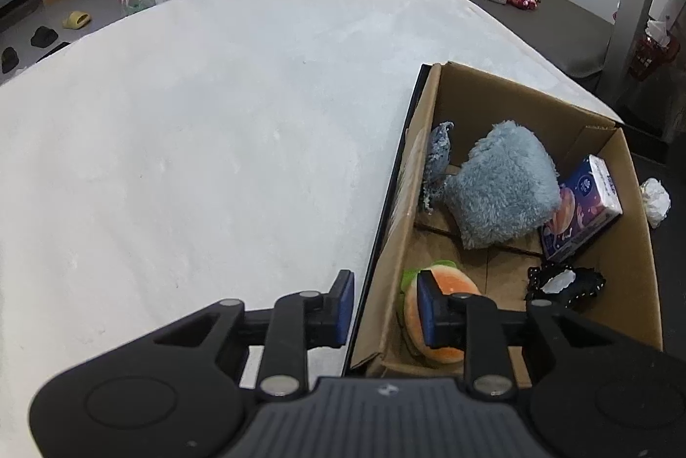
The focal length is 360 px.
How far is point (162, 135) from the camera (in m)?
0.28
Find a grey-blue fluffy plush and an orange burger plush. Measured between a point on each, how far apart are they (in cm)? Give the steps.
Grey-blue fluffy plush: pixel (503, 189), depth ≈ 19.6 cm
Orange burger plush: pixel (455, 282), depth ≈ 18.8 cm
Offset across the image ≈ 5.7 cm
Depth offset = 19.6 − 18.8 = 0.8 cm
Straight-line distance = √(offset across the image² + depth offset²) = √(5.7² + 0.8²) = 5.8 cm
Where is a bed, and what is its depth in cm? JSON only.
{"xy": [196, 159], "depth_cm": 26.8}
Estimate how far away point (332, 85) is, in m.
0.34
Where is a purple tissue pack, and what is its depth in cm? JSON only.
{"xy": [582, 208], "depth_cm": 21.0}
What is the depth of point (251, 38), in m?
0.38
